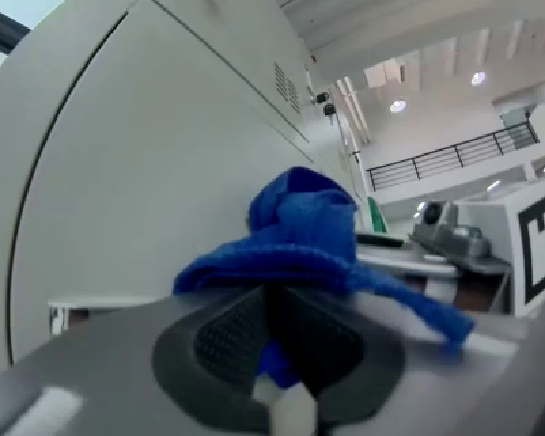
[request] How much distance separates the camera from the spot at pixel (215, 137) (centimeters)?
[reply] About 12.5 centimeters.
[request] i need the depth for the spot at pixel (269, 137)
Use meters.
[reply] About 0.189 meters.
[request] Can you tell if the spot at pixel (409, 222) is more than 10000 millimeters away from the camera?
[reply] Nope.
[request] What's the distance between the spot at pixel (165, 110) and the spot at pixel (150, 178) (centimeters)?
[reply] About 4.1 centimeters.
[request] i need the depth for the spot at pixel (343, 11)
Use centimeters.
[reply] About 103.4 centimeters.
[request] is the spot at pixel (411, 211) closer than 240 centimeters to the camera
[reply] Nope.
